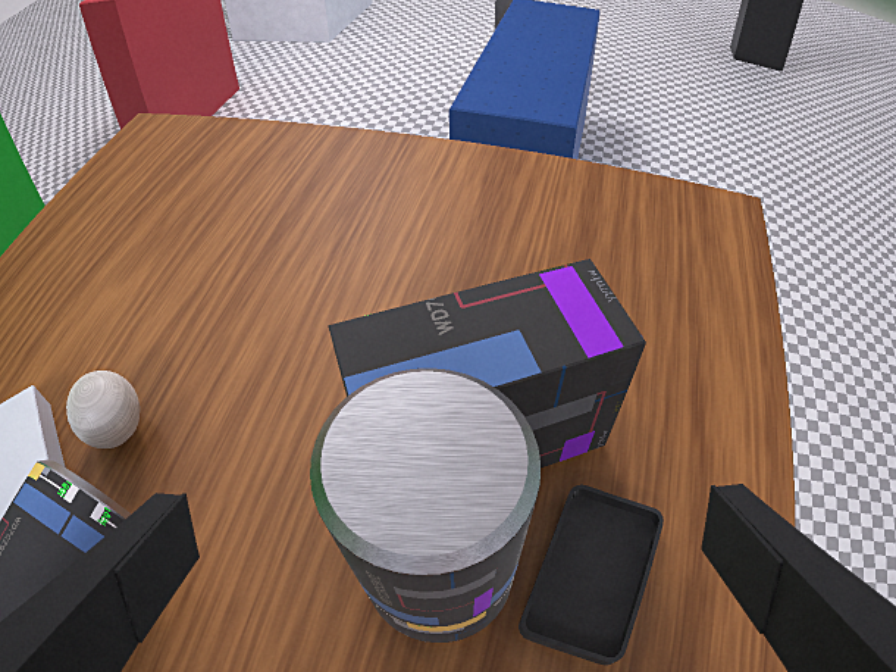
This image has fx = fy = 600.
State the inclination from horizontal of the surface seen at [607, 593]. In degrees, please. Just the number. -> 0
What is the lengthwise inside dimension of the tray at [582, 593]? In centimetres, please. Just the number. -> 7.4
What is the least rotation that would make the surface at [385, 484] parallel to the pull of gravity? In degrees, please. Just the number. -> 90
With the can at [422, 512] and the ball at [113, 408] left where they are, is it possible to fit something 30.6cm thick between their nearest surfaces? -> No.
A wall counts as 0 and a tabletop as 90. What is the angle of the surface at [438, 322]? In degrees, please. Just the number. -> 90
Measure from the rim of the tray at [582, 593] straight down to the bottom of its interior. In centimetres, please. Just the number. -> 0.8
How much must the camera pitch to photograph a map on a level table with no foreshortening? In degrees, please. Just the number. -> 38
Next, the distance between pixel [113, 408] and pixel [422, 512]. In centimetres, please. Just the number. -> 20.7
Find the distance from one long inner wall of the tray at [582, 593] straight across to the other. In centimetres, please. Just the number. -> 4.4
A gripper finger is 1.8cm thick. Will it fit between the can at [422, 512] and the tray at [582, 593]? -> No.
